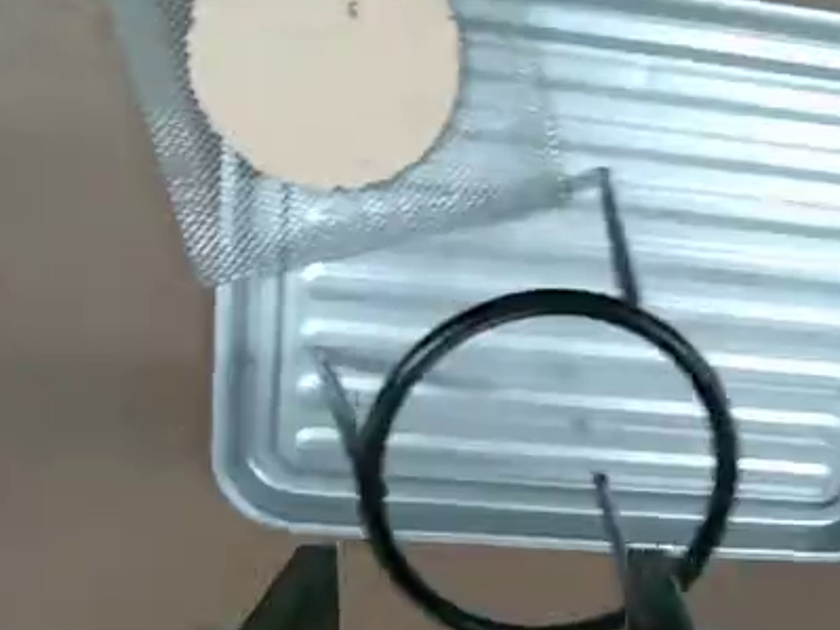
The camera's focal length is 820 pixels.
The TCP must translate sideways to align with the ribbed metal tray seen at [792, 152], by ten centimetres to the right.
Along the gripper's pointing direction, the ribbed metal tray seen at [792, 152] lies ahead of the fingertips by fifteen centimetres.
